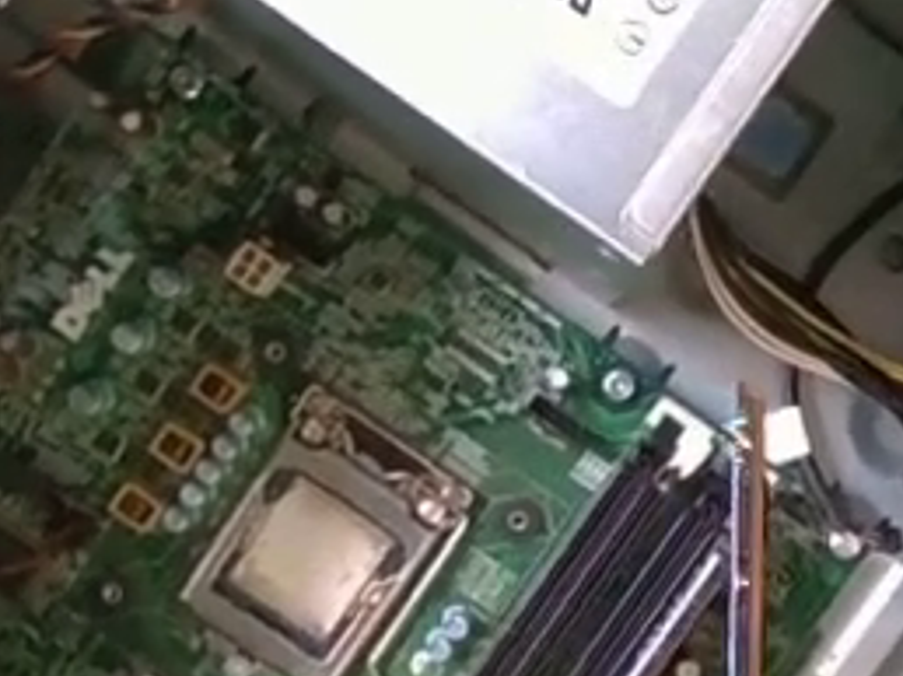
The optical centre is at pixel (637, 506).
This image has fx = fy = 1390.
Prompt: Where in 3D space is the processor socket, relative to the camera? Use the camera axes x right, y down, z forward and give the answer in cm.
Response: (-7.5, 0.5, 35.2)

